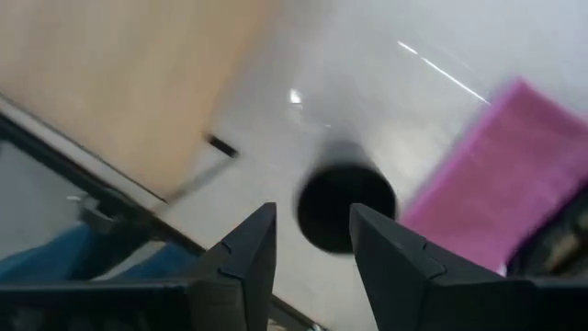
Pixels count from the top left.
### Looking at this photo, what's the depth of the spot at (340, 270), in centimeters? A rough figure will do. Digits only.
38

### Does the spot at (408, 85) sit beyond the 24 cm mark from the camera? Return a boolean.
true

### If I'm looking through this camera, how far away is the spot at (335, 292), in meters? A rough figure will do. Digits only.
0.39

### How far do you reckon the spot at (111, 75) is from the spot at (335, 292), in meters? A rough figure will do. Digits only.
0.34

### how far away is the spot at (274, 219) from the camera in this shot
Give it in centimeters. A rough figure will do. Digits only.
9

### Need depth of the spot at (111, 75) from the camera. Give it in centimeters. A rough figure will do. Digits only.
21

